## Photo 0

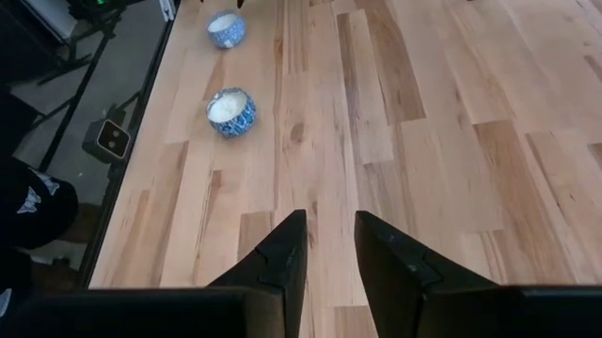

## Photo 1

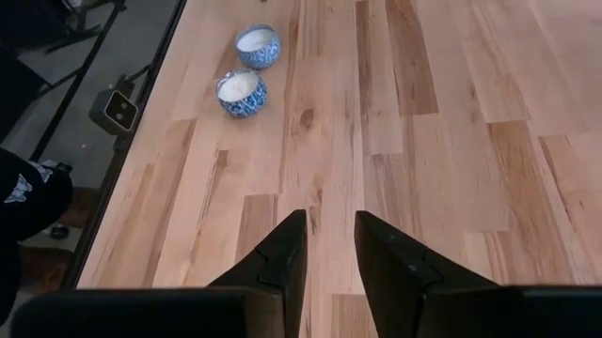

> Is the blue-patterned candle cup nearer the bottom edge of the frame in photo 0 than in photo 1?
Yes.
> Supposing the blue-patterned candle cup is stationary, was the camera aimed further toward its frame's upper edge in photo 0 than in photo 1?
Yes.
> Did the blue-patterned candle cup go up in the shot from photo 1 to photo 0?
No.
